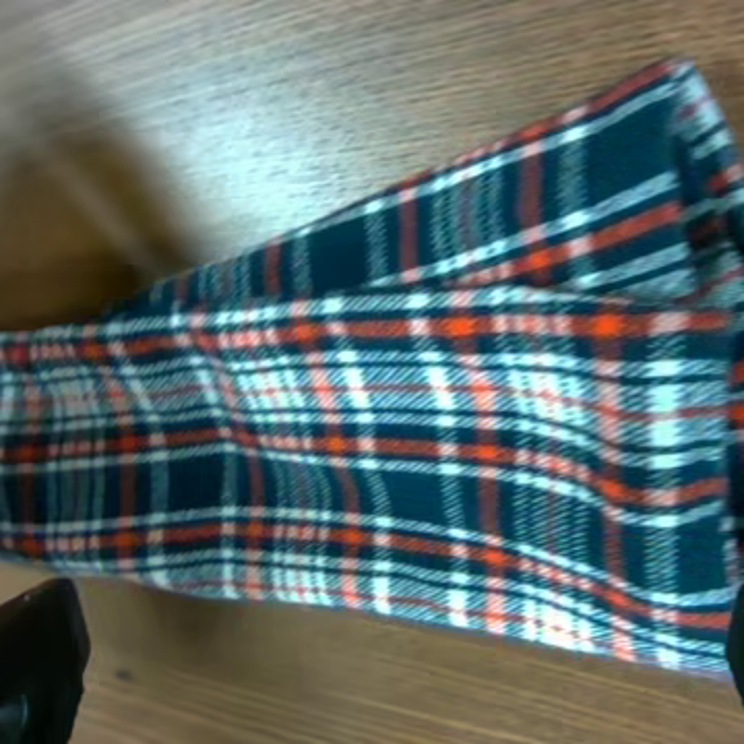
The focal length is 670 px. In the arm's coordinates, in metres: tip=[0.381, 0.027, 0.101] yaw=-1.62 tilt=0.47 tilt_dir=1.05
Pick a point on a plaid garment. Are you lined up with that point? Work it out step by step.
Plaid garment: at (492, 414)
Going straight down, the gripper lands at: (553, 450)
Offset right in the image ~ -0.018 m
Offset up in the image ~ 0.006 m
Image right, in the arm's axes = (cos(yaw), sin(yaw)) = (cos(-1.62), sin(-1.62)) = (-0.049, -0.999)
Image up, in the arm's axes = (-sin(yaw), cos(yaw)) = (0.999, -0.049)
Move = offset right * image right + offset up * image up = -0.018 * (-0.049, -0.999) + 0.006 * (0.999, -0.049) = (0.007, 0.018) m
New position = tip + move = (0.381, 0.027) + (0.007, 0.018) = (0.388, 0.045) m
Distance to move = sqrt(0.007**2 + 0.018**2) = 0.019 m
Lined up (within 0.02 m)? 0.019 < 0.02, so yes
